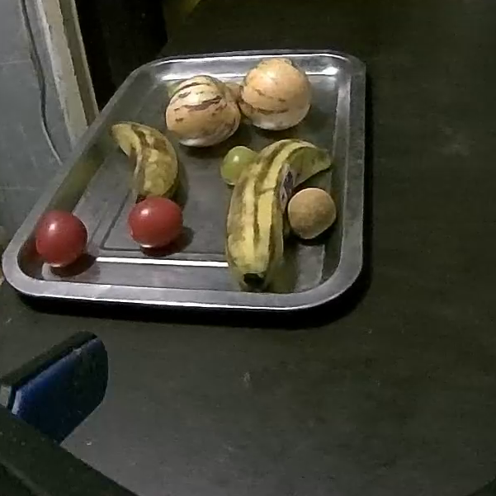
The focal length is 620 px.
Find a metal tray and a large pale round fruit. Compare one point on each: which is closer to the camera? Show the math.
Metal tray: pixel (191, 277), depth ≈ 33.2 cm
Large pale round fruit: pixel (278, 92), depth ≈ 42.3 cm
Compare the depths: 33.2 < 42.3
Closer: metal tray
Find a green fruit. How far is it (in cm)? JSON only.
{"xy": [241, 151], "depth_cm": 39.0}
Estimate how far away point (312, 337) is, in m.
0.293
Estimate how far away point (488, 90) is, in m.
0.493
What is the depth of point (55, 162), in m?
1.203
